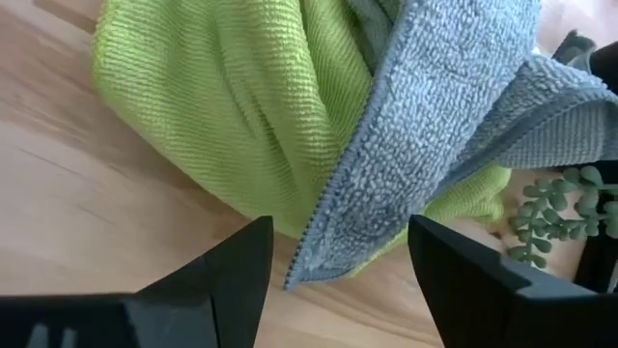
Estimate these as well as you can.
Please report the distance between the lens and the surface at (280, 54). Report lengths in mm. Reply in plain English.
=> From the viewpoint of this photo, the surface at (280, 54) is 105 millimeters away.
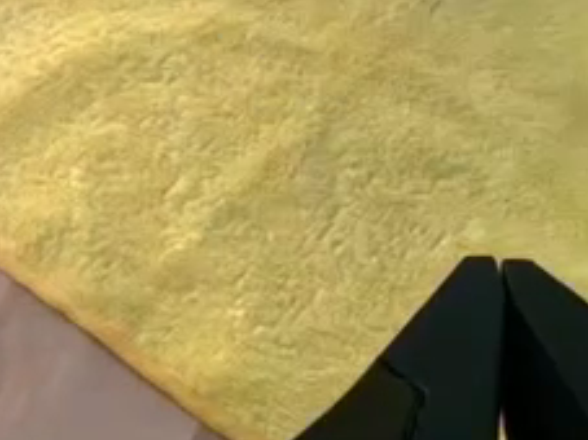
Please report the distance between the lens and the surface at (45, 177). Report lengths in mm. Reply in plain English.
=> From the viewpoint of this photo, the surface at (45, 177) is 305 millimeters away.
